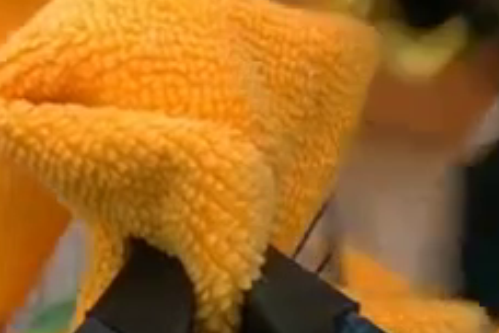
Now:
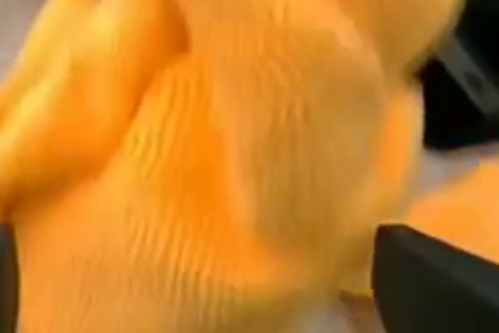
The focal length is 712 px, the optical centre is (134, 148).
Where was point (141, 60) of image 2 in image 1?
moved
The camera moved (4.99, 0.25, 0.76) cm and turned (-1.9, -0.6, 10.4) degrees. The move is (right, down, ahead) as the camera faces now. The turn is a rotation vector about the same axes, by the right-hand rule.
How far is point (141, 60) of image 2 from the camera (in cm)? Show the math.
Match in image 1: it moved, so can't triangulate
Estimated depth ≈ 12.9 cm
